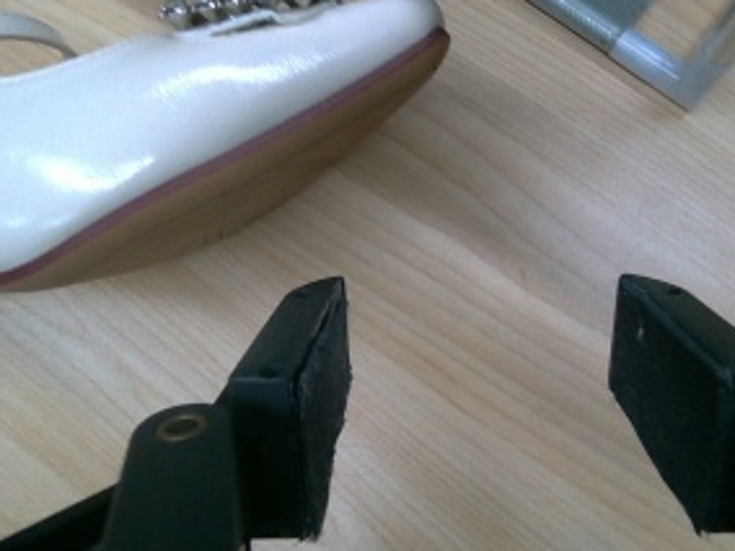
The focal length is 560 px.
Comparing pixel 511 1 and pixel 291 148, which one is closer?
pixel 291 148

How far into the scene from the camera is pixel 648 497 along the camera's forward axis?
0.170 metres

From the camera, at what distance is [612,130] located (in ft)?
0.622

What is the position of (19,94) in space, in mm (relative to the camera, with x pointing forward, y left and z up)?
(129, 74, 39)

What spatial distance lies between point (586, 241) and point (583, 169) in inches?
1.02

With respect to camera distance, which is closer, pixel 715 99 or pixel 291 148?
pixel 291 148

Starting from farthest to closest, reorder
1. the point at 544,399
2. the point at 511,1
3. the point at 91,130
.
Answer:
the point at 511,1, the point at 544,399, the point at 91,130

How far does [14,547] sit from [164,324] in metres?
0.136

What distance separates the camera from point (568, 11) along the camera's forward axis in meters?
0.192

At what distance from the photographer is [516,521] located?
0.173m

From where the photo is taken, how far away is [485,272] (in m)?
0.186

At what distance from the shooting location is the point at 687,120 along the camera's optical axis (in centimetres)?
18.8

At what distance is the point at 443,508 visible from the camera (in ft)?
0.576

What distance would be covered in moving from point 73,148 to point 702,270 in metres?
0.185

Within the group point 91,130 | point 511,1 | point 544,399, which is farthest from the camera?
point 511,1

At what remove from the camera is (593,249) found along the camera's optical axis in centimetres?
18.4

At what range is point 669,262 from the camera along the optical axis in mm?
181

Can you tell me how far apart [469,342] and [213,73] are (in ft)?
0.358

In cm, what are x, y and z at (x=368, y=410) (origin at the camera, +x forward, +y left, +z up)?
(18.3, -0.1, -4.3)

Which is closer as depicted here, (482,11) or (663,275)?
(663,275)

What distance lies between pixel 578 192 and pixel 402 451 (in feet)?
0.345

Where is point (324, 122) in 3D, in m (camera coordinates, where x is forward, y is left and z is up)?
(0.137, 0.010, 0.037)

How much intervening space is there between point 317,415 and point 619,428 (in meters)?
0.133
